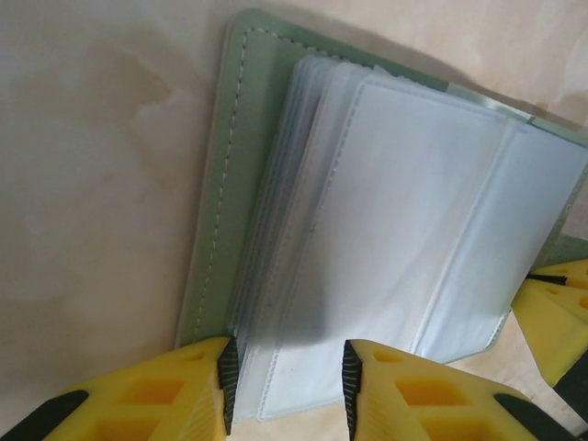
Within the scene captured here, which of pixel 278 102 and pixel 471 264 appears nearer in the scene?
pixel 278 102

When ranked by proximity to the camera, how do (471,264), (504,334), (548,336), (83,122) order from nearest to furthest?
(83,122), (471,264), (548,336), (504,334)

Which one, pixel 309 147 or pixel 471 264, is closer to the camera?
pixel 309 147

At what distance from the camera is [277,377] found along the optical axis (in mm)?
102

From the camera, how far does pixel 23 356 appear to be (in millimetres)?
73

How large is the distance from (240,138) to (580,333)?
0.481 ft

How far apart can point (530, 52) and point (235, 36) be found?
9.8cm

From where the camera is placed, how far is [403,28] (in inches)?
3.40

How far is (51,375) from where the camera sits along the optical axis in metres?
0.077

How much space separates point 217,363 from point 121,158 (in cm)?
4.5

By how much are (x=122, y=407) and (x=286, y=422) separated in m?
0.080

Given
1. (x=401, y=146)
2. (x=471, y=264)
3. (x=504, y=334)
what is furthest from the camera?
(x=504, y=334)

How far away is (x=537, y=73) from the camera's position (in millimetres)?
117

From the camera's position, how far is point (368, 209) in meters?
0.091

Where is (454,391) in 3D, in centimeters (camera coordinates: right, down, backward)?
(3.1, 3.1, -6.6)

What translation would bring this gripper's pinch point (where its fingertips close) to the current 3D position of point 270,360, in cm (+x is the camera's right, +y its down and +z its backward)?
(-0.5, 0.3, -0.3)

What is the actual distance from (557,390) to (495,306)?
3.8 cm

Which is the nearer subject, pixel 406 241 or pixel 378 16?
pixel 378 16

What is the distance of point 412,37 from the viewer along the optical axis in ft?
0.291

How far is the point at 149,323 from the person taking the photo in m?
0.084

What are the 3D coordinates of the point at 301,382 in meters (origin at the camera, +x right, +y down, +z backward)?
(0.004, 0.048, -0.108)

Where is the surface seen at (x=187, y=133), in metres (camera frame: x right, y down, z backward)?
(-0.020, -0.018, -0.072)

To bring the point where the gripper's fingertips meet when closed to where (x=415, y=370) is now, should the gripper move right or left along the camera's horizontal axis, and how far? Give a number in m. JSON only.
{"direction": "right", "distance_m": 0.025}

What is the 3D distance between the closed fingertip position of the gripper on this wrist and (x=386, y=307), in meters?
0.036

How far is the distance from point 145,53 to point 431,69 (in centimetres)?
7.2

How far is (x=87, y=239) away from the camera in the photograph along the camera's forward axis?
7.0cm

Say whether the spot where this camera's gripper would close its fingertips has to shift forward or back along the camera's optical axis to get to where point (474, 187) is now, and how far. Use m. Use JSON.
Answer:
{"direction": "forward", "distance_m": 0.018}
